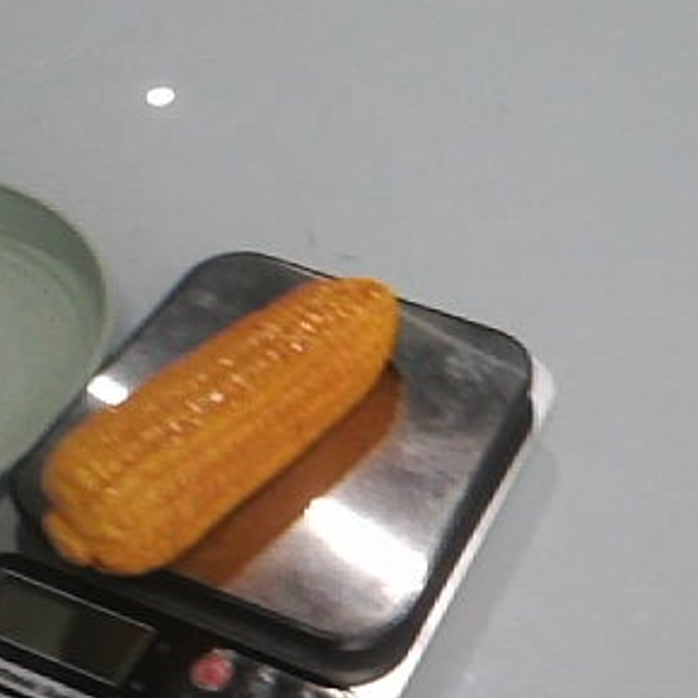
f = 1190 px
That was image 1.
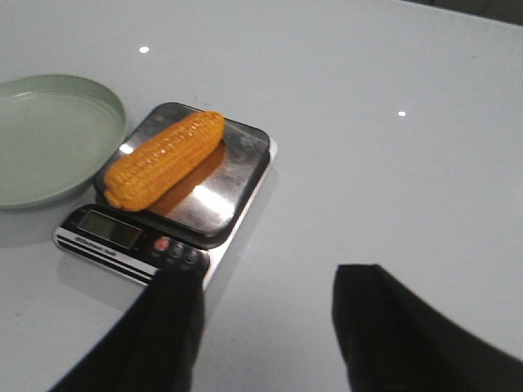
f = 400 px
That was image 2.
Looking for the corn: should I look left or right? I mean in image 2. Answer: left
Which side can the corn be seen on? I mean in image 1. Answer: left
